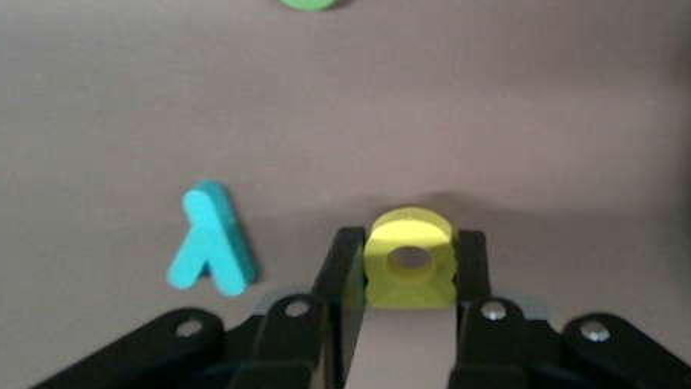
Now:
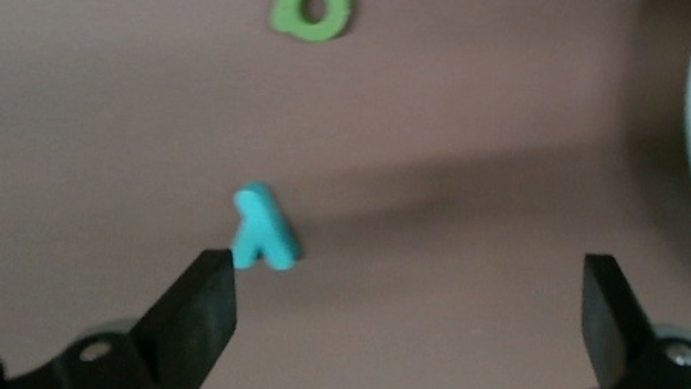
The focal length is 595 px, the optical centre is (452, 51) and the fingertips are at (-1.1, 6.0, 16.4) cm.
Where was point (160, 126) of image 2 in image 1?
[100, 98]
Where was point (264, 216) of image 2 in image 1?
[216, 225]
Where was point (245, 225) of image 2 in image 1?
[191, 235]
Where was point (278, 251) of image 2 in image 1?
[228, 271]
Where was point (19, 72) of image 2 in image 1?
out of view
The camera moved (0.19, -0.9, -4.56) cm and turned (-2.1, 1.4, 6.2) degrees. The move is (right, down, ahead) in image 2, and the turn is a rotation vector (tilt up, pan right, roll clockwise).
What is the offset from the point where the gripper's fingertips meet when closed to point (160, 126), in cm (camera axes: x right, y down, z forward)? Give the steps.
Same point in image 1: (100, 98)
Lens distortion: small
Without the rotation = (100, 98) rotated by (2.1, -1.4, -6.2) degrees = (87, 116)
Disparity in x = 87 - 160 = -73 px
Pixels from centre = 87 - 452 = -365 px
Depth = (focal length * move right - pixels from centre * move ahead) / disparity = (595 * 0.19 - (-365) * (-4.56)) / (-73) = (113.05 - 1664.4) / (-73) = -1551.35 / (-73) = 21.3 cm
Right of the camera = (x - centre x) * depth / focal length = (160 - 452) * 21.3 / 595 = -10.5 cm
Down from the camera = (y - centre y) * depth / focal length = (126 - 51) * 21.3 / 595 = 2.7 cm
Offset = (right, down, depth) - fingertips = (-10.5, 2.7, 21.3) - (-1.1, 6.0, 16.4) = (-9.4, -3.3, 4.9) cm
Between the fingers? no
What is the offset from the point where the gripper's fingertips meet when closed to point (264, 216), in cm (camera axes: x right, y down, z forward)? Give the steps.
Same point in image 1: (216, 225)
Lens distortion: small
Without the rotation = (216, 225) rotated by (2.1, -1.4, -6.2) degrees = (221, 228)
Disparity in x = 221 - 264 = -43 px
Pixels from centre = 221 - 452 = -231 px
Depth = (focal length * move right - pixels from centre * move ahead) / disparity = (595 * 0.19 - (-231) * (-4.56)) / (-43) = (113.05 - 1053.36) / (-43) = -940.31 / (-43) = 21.9 cm
Right of the camera = (x - centre x) * depth / focal length = (264 - 452) * 21.9 / 595 = -6.9 cm
Down from the camera = (y - centre y) * depth / focal length = (216 - 51) * 21.9 / 595 = 6.1 cm
Offset = (right, down, depth) - fingertips = (-6.9, 6.1, 21.9) - (-1.1, 6.0, 16.4) = (-5.8, 0.1, 5.5) cm
Between the fingers? no
